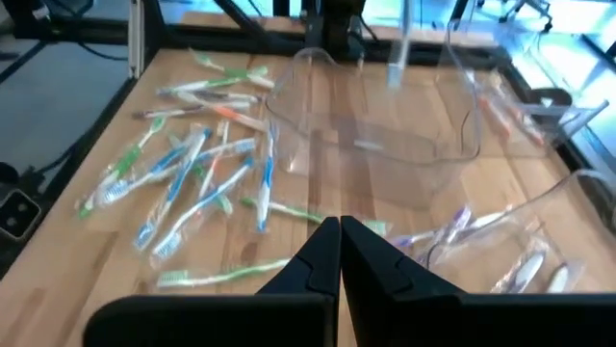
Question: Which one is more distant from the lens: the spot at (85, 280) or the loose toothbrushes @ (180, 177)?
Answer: loose toothbrushes @ (180, 177)

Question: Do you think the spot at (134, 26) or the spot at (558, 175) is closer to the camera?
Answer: spot at (558, 175)

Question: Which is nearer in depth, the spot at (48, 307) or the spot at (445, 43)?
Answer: spot at (48, 307)

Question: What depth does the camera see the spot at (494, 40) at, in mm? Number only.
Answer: 704

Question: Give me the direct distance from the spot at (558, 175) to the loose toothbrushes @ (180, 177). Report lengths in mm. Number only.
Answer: 549

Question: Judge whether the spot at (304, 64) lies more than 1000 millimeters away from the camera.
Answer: nope

